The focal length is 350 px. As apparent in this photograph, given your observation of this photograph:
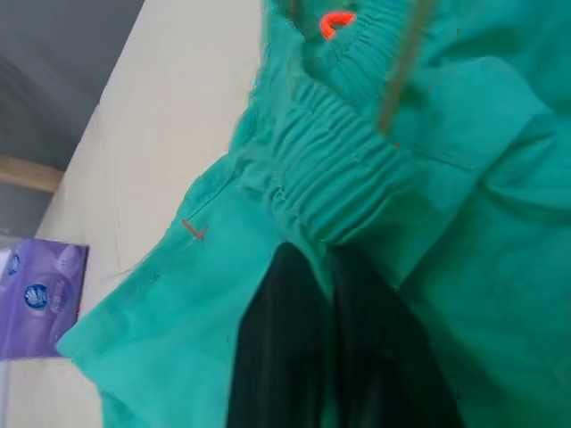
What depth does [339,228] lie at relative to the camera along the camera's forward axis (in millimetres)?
77

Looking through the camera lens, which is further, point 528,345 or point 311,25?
point 311,25

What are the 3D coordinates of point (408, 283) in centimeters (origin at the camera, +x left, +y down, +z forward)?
(-3.0, 1.7, 8.5)

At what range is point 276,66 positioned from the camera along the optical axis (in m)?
0.128

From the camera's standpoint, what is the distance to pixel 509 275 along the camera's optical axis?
81 mm

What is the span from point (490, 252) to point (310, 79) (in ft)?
0.215

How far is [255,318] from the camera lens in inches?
2.65

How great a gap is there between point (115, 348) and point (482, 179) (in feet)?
0.472

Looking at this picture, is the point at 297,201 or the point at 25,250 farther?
the point at 25,250

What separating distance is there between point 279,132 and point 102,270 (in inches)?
12.22

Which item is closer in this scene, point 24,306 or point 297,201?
point 297,201

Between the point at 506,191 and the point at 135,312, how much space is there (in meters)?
0.133

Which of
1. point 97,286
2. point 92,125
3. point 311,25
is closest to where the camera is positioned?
point 311,25

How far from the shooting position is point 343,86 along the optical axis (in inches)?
4.43

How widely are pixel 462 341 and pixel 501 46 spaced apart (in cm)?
7.8

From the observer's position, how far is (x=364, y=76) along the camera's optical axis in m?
0.111

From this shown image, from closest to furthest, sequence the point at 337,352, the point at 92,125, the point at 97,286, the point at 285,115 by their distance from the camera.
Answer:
the point at 337,352
the point at 285,115
the point at 97,286
the point at 92,125

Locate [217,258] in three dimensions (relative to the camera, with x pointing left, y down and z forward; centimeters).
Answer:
(2.5, 1.5, 12.7)

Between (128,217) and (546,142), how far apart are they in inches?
12.37

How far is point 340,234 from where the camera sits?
7.7 centimetres

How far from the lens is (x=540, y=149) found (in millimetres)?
81

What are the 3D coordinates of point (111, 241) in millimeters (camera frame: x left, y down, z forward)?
(170, 25, 338)

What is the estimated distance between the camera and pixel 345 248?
7.2cm
